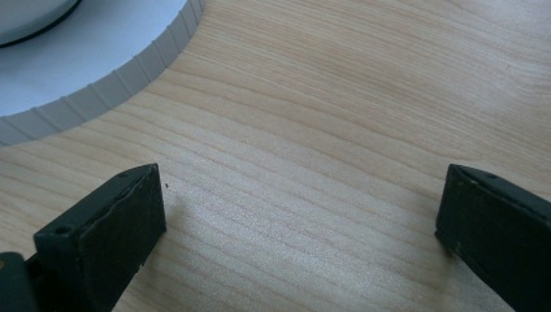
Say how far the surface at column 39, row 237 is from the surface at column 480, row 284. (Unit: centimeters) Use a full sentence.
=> Going straight from the surface at column 39, row 237 to the surface at column 480, row 284 covers 11.6 cm.
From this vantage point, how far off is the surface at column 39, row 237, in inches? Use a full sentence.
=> The estimated depth of the surface at column 39, row 237 from the camera is 1.9 in.
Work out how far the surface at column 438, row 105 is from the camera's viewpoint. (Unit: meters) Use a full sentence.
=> Relative to the camera, the surface at column 438, row 105 sits at a depth of 0.118 m.
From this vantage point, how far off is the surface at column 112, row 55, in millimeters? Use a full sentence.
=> Along the camera's viewing axis, the surface at column 112, row 55 is 113 mm out.
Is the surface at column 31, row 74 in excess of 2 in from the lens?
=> yes
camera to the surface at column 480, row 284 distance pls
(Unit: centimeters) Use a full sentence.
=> The surface at column 480, row 284 is at a depth of 8.8 cm.
